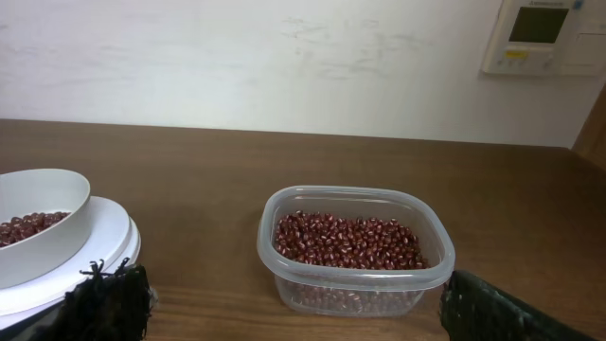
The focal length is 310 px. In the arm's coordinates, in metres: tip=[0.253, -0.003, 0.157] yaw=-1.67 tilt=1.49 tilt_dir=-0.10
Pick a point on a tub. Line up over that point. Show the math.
Tub: at (355, 248)
Where the gripper would land: below the image
Offset right in the image ≈ 0.054 m
Offset up in the image ≈ 0.150 m
Image right, in the arm's axes = (cos(yaw), sin(yaw)) = (cos(-1.67), sin(-1.67)) = (-0.099, -0.995)
Image up, in the arm's axes = (-sin(yaw), cos(yaw)) = (0.995, -0.099)
Move = offset right * image right + offset up * image up = 0.054 * (-0.099, -0.995) + 0.150 * (0.995, -0.099) = (0.144, -0.069) m
Target = tip + move = (0.253, -0.003) + (0.144, -0.069) = (0.397, -0.072) m
Distance to move = sqrt(0.144^2 + (-0.069)^2) = 0.160 m
Lined up already (within 0.02 m)? 0.160 >= 0.02, so no
